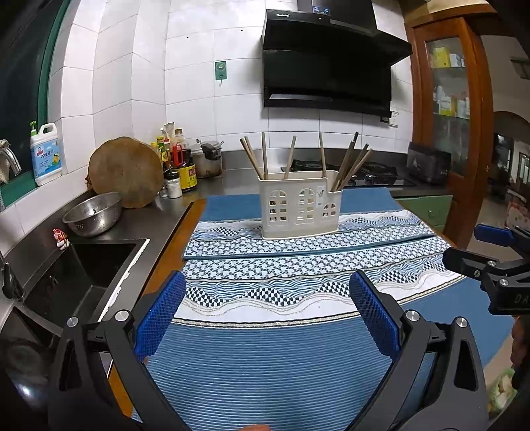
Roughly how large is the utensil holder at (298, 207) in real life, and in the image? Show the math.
Physical span ≈ 15.7 cm
Edge pixels: (299, 171), (303, 237)
Apparent span = √((303 - 299)² + (237 - 171)²) = 66 px
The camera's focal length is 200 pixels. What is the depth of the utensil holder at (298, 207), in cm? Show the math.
Depth = focal length × physical span / apparent span = 200 × 15.7 / 66 = 47.6 cm
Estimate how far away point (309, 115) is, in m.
1.182
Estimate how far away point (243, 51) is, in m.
0.962
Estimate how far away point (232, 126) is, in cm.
117.3
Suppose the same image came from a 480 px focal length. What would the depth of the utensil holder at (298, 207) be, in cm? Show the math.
Depth = focal length × physical span / apparent span = 480 × 15.7 / 66 = 114.2 cm
